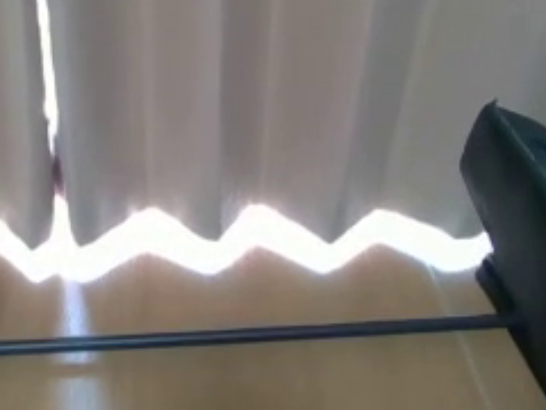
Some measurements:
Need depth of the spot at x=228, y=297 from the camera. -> 104.4cm
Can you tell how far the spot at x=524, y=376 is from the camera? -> 99.7cm
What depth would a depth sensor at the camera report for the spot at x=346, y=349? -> 99.8cm
